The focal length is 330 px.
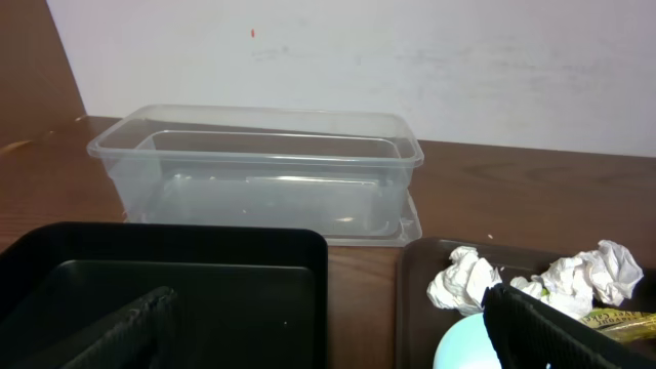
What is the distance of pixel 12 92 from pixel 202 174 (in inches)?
17.26

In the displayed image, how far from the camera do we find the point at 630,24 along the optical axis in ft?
1.57

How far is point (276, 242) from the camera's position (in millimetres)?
315

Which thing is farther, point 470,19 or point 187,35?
point 187,35

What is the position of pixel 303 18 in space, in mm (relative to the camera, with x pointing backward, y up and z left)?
(-530, 265, 43)

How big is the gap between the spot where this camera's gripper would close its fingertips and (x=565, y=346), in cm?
5.6

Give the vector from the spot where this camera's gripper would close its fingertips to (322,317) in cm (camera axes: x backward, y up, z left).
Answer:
(-16.8, -7.1, 0.6)

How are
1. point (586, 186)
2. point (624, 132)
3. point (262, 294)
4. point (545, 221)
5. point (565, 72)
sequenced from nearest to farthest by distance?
point (262, 294), point (545, 221), point (586, 186), point (565, 72), point (624, 132)

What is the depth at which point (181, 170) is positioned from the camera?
1.054 feet

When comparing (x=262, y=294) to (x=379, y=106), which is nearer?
(x=262, y=294)

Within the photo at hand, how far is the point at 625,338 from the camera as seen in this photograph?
0.789 ft

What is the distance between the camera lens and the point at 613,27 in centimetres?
48.4

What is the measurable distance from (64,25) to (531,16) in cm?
76.9

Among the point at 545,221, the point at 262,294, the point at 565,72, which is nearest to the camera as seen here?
the point at 262,294

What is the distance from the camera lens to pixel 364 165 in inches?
12.06

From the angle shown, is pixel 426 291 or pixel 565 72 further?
pixel 565 72

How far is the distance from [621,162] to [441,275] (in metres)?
0.49

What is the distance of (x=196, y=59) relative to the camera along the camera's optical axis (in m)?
0.58

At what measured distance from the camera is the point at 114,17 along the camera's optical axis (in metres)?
0.56

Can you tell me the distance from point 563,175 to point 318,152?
1.271 ft

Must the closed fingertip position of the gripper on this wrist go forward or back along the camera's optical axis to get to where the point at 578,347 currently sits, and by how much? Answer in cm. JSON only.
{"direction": "back", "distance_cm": 3.3}

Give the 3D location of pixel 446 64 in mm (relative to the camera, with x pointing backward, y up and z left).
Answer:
(-537, 196, -187)

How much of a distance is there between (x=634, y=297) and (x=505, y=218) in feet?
0.46

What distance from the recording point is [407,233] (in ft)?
1.22

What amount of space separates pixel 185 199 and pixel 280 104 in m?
0.31

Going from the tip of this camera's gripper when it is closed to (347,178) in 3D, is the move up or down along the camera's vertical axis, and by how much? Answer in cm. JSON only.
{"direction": "up", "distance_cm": 4.0}

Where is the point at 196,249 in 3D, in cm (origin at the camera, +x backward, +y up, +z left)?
(-31.8, -6.2, 12.9)
